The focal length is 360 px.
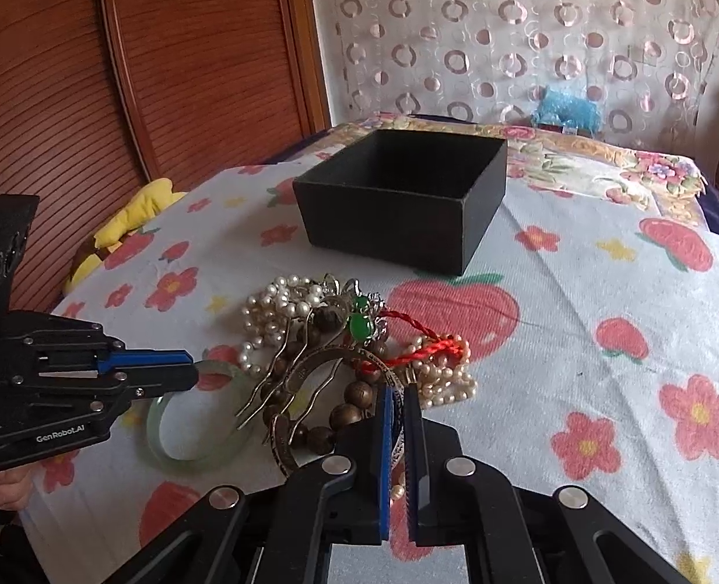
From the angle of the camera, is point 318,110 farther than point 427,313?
Yes

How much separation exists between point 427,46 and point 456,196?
1.95 metres

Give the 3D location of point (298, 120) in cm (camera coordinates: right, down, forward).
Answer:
(-25.6, -68.6, 131.3)

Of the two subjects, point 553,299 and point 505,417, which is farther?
point 553,299

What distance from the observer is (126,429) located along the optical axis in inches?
7.01

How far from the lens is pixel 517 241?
248mm

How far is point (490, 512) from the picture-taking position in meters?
0.06

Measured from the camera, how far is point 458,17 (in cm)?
149.9

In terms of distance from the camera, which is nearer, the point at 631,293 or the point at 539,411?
the point at 539,411

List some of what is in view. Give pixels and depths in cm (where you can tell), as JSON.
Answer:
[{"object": "red cord", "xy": [429, 351]}, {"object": "wooden wardrobe", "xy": [50, 87]}, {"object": "silver engraved bangle", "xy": [306, 373]}, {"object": "yellow plush", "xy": [126, 221], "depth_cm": 59.3}, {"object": "circle-patterned curtain", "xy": [516, 18], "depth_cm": 136.0}]

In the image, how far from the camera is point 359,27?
1.78m

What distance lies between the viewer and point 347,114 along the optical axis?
87.90 inches

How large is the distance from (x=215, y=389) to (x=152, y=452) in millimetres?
56

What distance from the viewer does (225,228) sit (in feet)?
1.13

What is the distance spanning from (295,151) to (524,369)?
1.17 m

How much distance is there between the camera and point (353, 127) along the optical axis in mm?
1328

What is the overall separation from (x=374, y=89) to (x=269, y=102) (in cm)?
114.5

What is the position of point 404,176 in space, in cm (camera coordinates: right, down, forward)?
(4.2, -11.0, 32.8)
